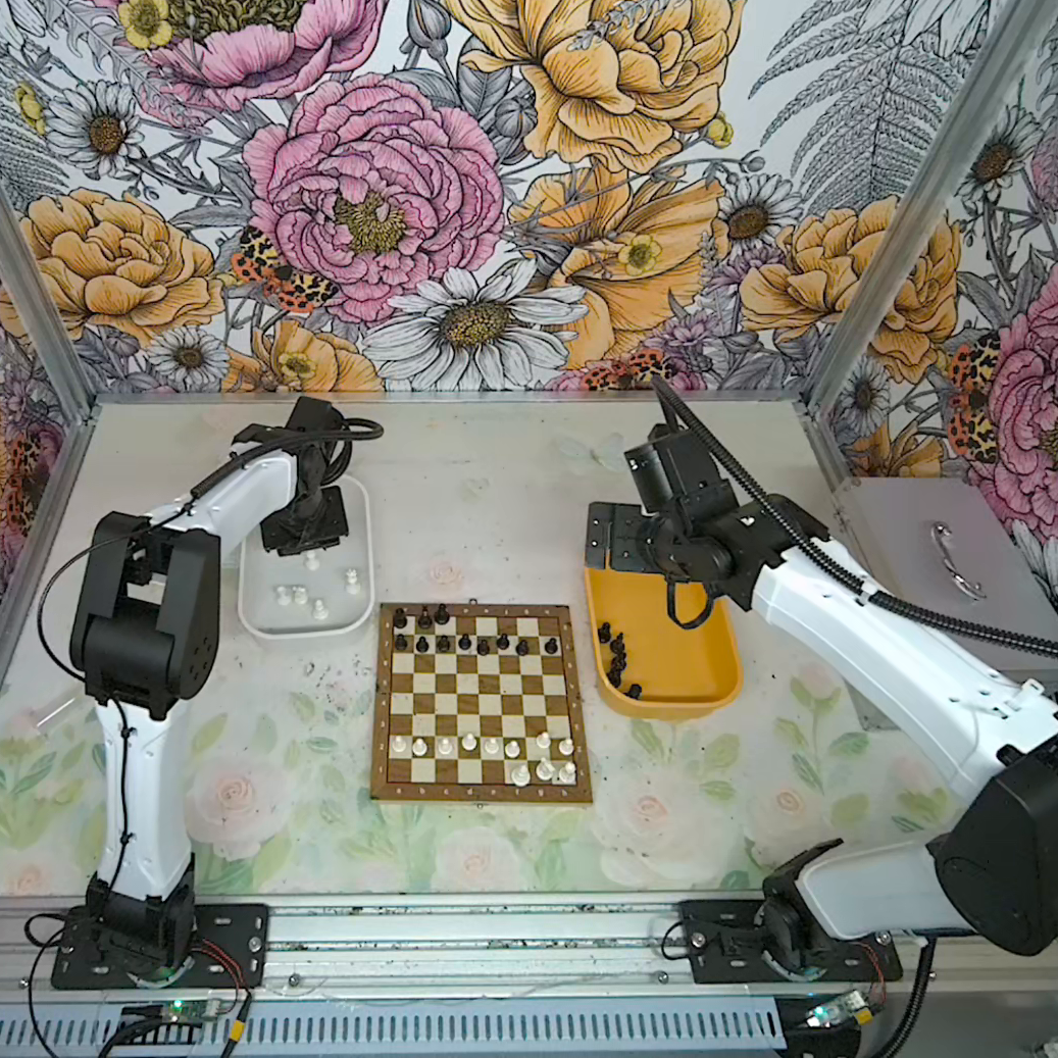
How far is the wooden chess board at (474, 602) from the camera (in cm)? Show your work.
Edge pixels: (382, 603), (565, 602)
True span ≈ 23.2 cm
Span in pixels = √((565 − 382)² + (603 − 602)²) = 183 px
Focal length ≈ 780 px
Depth = focal length × true span / span in pixels = 780 × 23.2 / 183 = 98.9 cm
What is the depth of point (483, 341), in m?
1.212
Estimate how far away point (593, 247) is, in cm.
108.4
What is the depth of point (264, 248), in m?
1.083
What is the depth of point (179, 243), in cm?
107.6
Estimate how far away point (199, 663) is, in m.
0.584
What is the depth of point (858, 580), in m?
0.525
